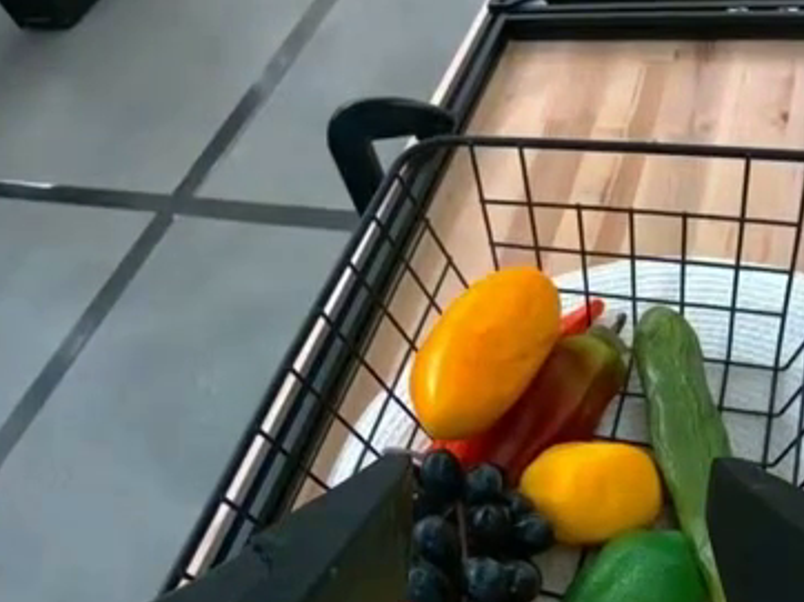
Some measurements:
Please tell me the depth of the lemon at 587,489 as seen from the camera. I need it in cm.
That's 31.3 cm.
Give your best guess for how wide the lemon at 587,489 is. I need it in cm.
I'd estimate 5.8 cm.
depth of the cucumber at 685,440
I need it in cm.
33.0 cm or so.
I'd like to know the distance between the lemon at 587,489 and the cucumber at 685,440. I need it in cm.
Around 5.3 cm.
